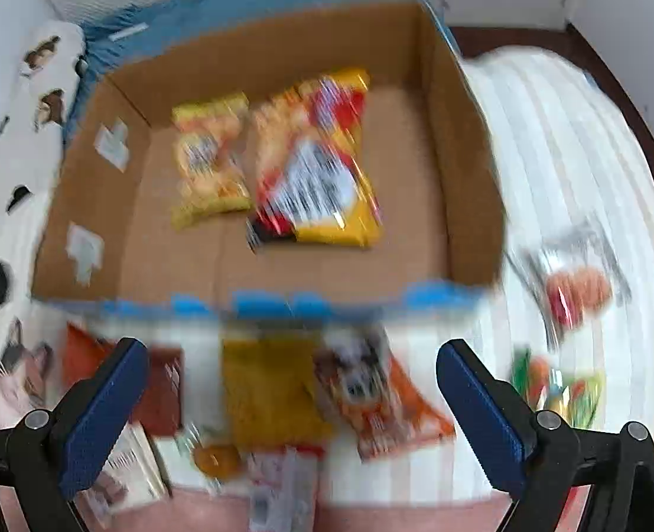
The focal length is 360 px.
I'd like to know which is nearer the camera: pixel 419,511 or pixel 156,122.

pixel 419,511

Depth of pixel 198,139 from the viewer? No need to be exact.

33 centimeters

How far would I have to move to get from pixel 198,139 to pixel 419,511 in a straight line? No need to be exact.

41 centimeters

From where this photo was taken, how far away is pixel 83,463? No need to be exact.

6 centimeters

